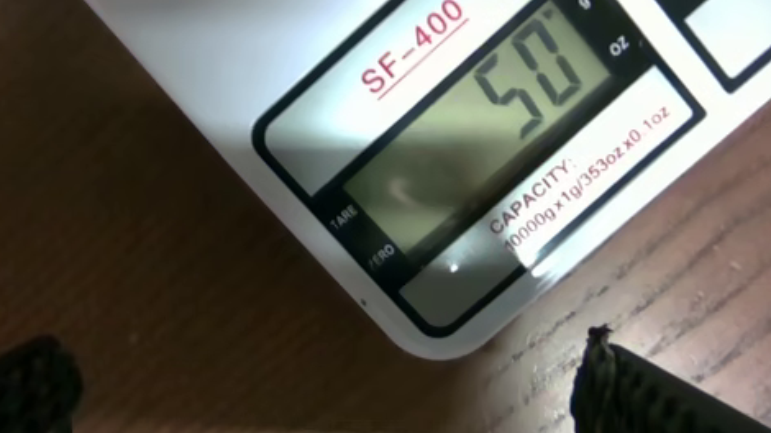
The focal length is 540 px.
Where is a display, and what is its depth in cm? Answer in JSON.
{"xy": [460, 153], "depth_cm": 10.1}
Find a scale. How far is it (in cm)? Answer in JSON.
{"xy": [460, 64], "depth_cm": 9.9}
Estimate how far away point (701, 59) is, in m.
0.099
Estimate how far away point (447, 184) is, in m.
0.101
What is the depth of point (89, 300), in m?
0.125
